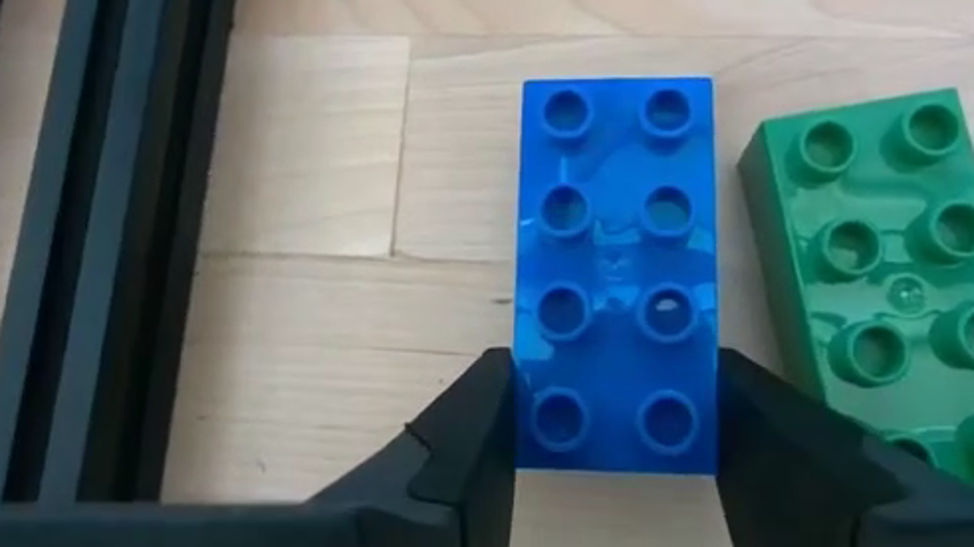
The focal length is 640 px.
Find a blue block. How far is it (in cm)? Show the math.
Location: (617, 209)
Endpoints: (615, 80), (615, 470)
Apparent size = 470 - 80 = 390 px
Actual size ~ 6.2 cm
Distance = focal length * actual size / apparent size = 640 * 6.2 / 390 = 10.2 cm
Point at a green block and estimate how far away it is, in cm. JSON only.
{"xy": [905, 347], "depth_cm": 9.8}
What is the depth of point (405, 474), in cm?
6.5
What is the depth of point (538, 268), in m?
0.102
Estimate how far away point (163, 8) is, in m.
0.121
